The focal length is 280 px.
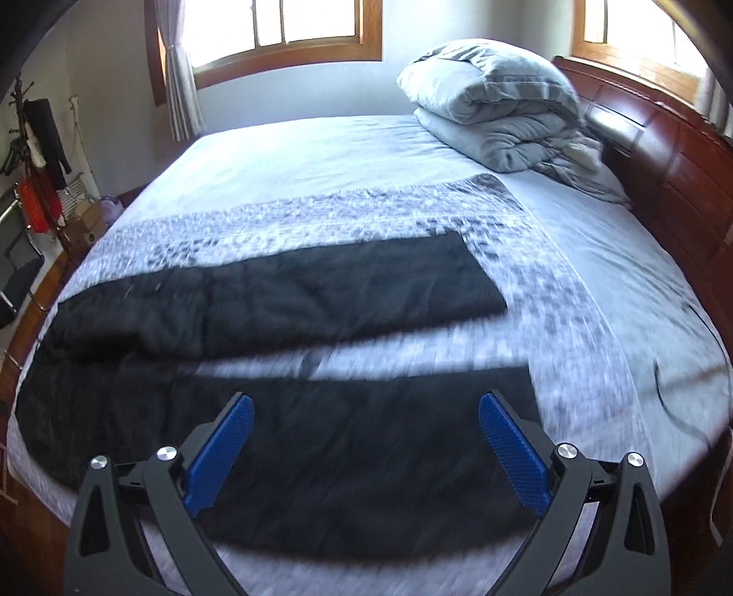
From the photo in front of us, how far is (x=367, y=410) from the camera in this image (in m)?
0.308

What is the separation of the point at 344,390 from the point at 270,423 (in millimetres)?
97

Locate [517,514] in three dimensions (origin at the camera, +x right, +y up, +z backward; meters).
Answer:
(0.165, -0.220, -0.214)

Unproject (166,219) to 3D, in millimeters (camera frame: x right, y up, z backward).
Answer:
(-588, 273, -643)

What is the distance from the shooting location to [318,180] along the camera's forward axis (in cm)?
73.2

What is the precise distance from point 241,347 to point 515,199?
684 millimetres

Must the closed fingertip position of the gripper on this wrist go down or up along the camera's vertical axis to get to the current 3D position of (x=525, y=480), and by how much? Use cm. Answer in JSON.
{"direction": "down", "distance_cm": 2.1}

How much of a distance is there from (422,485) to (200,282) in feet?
1.585

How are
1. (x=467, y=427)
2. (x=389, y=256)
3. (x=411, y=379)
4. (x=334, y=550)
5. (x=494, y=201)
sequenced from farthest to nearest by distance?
1. (x=494, y=201)
2. (x=389, y=256)
3. (x=411, y=379)
4. (x=467, y=427)
5. (x=334, y=550)

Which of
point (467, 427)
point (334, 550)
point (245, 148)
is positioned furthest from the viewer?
point (245, 148)

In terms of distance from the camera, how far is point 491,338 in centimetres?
36.4

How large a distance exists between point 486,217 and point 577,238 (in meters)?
0.248

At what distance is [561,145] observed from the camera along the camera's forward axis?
718 millimetres

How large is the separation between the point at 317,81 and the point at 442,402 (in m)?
1.993

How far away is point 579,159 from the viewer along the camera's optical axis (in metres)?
0.687

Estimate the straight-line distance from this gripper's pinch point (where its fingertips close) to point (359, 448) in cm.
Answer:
18.2

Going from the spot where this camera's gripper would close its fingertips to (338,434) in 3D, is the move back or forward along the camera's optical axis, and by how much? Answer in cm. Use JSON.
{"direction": "forward", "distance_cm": 15.8}

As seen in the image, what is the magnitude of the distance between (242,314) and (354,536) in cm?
33.9

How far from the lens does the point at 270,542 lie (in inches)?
8.16

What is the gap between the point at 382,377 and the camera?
1.105 ft

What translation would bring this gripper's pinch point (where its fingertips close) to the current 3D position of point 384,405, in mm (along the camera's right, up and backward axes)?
(19, -70, -181)

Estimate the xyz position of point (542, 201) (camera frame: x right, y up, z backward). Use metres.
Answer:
(0.487, 0.306, -0.625)

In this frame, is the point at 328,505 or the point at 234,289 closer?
the point at 328,505

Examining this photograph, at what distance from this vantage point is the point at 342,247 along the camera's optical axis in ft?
1.663

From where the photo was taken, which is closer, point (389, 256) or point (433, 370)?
point (433, 370)

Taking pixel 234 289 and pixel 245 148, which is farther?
pixel 245 148

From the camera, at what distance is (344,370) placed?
34.6 centimetres
